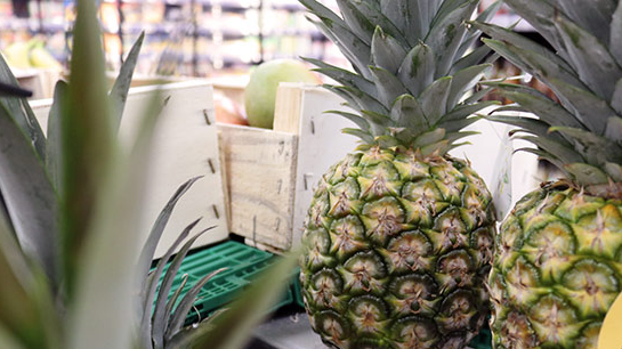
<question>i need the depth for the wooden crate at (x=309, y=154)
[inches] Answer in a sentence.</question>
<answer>Measured from the camera, the wooden crate at (x=309, y=154) is 27.9 inches away.</answer>
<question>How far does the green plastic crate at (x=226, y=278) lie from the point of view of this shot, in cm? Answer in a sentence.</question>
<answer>Looking through the camera, the green plastic crate at (x=226, y=278) is about 67.9 centimeters away.</answer>
